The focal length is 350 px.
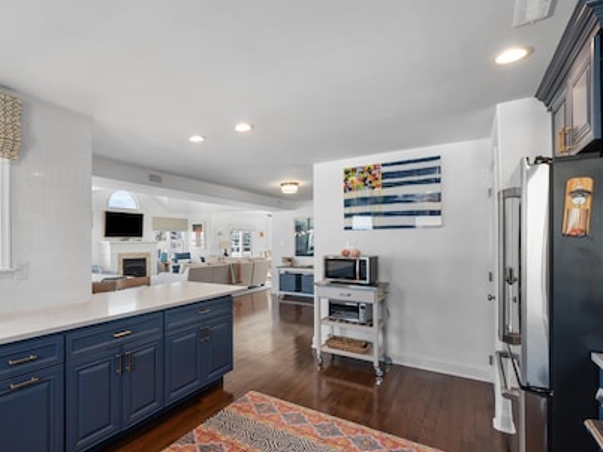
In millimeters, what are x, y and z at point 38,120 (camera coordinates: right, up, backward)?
(-1925, 773, -2229)

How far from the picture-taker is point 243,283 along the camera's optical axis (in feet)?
30.1

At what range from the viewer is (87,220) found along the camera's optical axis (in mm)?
2572

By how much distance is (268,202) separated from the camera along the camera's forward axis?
811cm

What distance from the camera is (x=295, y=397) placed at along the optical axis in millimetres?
3120

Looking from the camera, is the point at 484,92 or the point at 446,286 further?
the point at 446,286

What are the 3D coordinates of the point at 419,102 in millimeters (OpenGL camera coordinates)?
(799, 897, -2827)

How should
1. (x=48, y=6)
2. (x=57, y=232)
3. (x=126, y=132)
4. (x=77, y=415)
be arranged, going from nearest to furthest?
1. (x=48, y=6)
2. (x=77, y=415)
3. (x=57, y=232)
4. (x=126, y=132)

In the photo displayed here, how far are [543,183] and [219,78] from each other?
5.87 feet

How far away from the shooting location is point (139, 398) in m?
2.23

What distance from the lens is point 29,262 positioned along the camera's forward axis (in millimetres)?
2140

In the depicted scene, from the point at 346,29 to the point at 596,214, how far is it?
136cm

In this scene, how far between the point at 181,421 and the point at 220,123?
244cm

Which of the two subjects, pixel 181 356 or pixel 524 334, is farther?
pixel 181 356

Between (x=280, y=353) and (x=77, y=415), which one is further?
(x=280, y=353)

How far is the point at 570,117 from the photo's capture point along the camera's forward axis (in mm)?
2268

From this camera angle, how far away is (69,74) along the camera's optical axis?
6.26 ft

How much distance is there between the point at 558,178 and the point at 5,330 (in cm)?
283

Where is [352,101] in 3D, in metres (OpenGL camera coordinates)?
(0.32, 0.91, -2.72)

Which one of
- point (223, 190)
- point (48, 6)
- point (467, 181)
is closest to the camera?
point (48, 6)

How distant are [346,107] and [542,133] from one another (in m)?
1.35

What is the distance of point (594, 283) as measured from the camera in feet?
5.88

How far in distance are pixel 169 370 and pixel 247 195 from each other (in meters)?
4.95
